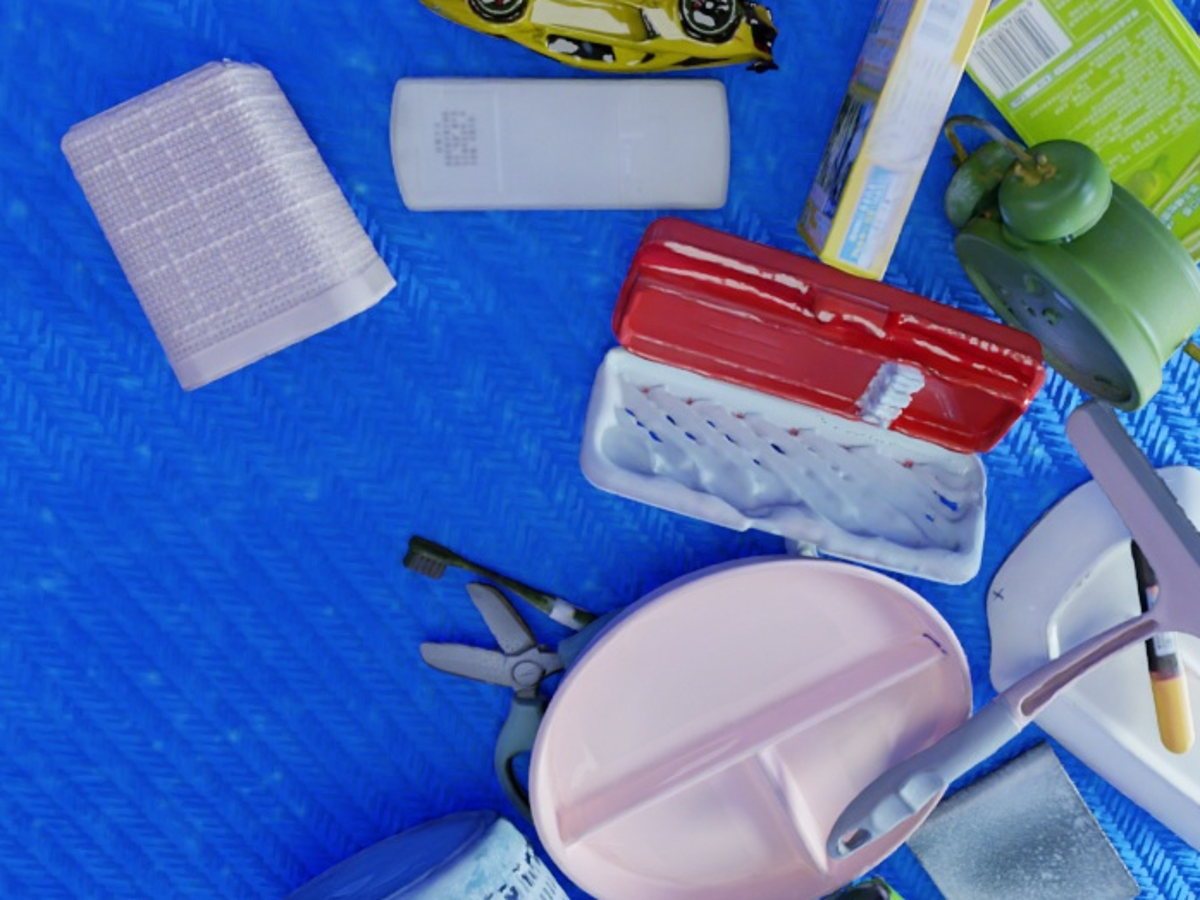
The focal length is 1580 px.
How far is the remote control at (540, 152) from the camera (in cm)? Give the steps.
Edges: (390, 144), (729, 144)
Physical size across the line of sight ≈ 15.3 cm
Size in the image = 729 − 390 = 339 px
Distance = focal length × physical size / size in the image = 1580 × 15.3 / 339 = 71.3 cm
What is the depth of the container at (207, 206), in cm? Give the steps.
Edges: (159, 85), (292, 345)
Physical size across the line of sight ≈ 12.4 cm
Size in the image = √((292 − 159)² + (345 − 85)²) = 292 px
Distance = focal length × physical size / size in the image = 1580 × 12.4 / 292 = 67.1 cm
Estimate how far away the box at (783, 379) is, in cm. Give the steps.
Edges: (621, 285), (1026, 411)
Physical size across the line of sight ≈ 19.6 cm
Size in the image = √((1026 − 621)² + (411 − 285)²) = 424 px
Distance = focal length × physical size / size in the image = 1580 × 19.6 / 424 = 73.0 cm
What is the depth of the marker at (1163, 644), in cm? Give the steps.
Edges: (1140, 548), (1174, 754)
Physical size across the line of sight ≈ 10.7 cm
Size in the image = √((1174 − 1140)² + (754 − 548)²) = 209 px
Distance = focal length × physical size / size in the image = 1580 × 10.7 / 209 = 80.9 cm
